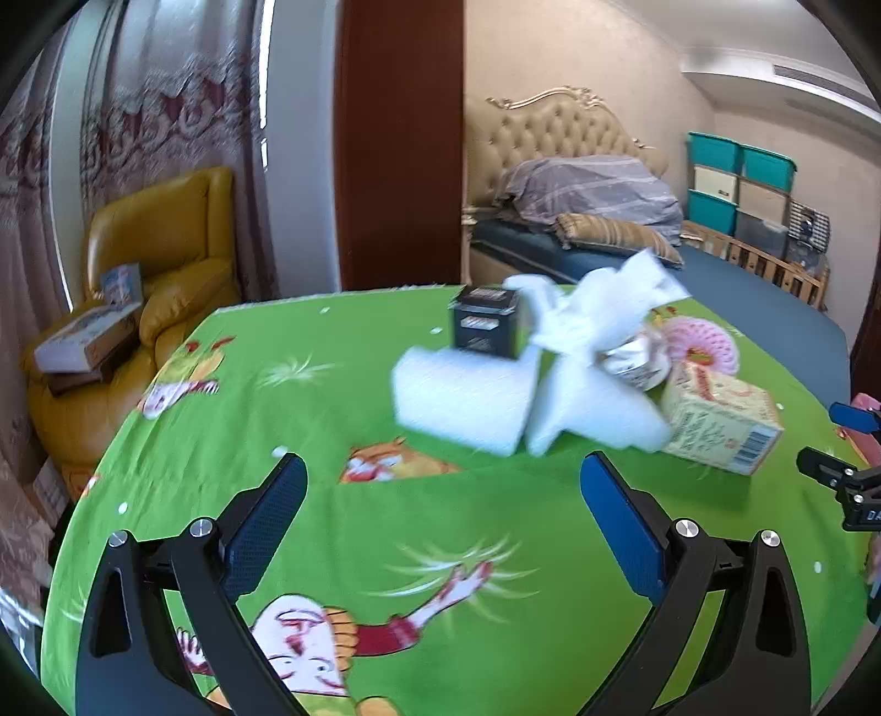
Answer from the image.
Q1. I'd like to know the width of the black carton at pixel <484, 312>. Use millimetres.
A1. 41 millimetres

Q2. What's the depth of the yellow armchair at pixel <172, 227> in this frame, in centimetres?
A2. 99.1 centimetres

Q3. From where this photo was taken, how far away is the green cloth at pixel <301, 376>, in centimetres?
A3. 29.2 centimetres

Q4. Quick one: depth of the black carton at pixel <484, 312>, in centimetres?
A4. 20.6 centimetres

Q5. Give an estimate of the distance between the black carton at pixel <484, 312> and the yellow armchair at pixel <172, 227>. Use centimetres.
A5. 149.2 centimetres

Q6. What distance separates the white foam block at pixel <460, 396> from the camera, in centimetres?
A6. 20.0 centimetres

